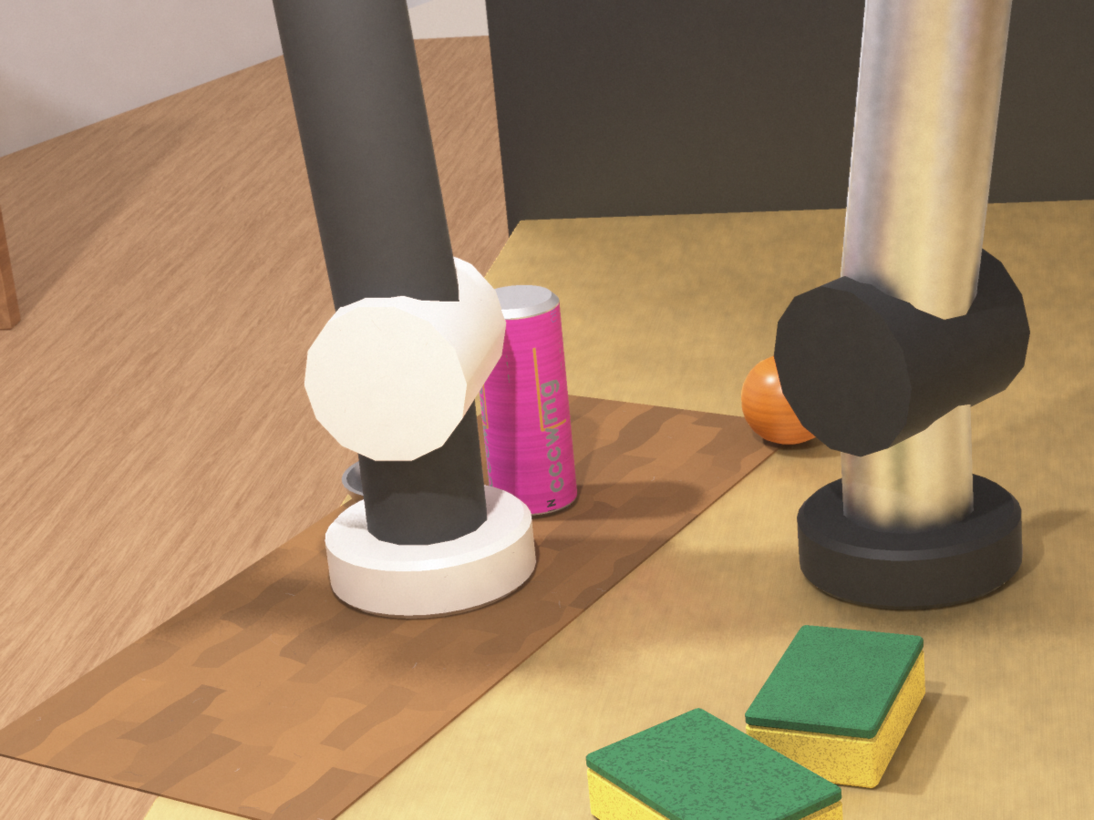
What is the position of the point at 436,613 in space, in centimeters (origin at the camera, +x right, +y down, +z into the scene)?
(-6.1, 11.3, 131.5)

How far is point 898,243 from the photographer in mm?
1222

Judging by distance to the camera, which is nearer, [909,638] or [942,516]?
[909,638]

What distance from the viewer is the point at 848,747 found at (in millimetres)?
1105

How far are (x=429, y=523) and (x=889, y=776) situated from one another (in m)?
0.32

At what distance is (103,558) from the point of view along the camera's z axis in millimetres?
3052

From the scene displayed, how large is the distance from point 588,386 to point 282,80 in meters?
4.06

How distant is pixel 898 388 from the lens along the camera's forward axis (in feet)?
4.03

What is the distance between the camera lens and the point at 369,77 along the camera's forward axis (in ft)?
4.06

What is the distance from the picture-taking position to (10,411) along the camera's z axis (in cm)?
360.7

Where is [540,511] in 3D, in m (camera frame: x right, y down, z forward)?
(-0.004, 0.061, 1.430)

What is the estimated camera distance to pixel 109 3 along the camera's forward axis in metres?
5.34

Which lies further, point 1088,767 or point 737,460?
point 737,460

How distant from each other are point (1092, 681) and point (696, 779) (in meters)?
0.24

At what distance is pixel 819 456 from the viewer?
149.1cm

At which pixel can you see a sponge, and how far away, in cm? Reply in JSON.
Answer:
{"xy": [841, 702], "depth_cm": 112.3}

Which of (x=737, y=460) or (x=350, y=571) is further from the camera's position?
(x=737, y=460)

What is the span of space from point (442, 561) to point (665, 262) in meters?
0.64
